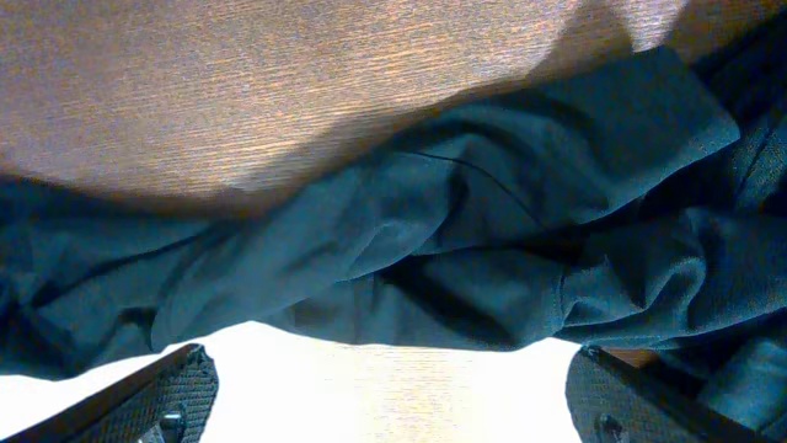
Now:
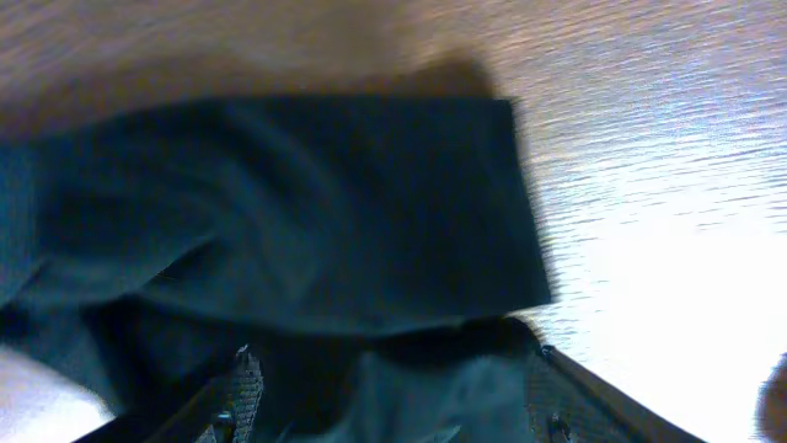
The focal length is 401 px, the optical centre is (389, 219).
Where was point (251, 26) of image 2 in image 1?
out of view
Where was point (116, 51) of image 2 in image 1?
out of view
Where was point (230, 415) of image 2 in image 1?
on the gripper
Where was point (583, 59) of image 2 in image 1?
out of view
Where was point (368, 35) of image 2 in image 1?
out of view
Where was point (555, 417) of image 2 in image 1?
on the gripper
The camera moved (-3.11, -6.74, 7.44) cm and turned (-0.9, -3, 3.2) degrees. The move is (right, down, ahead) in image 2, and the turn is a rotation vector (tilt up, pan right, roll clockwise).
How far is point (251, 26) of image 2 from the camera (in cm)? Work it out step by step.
Match in image 1: out of view, so can't triangulate
Estimated depth ≈ 12.2 cm
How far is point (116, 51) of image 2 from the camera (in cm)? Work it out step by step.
Match in image 1: out of view, so can't triangulate
Estimated depth ≈ 13.4 cm
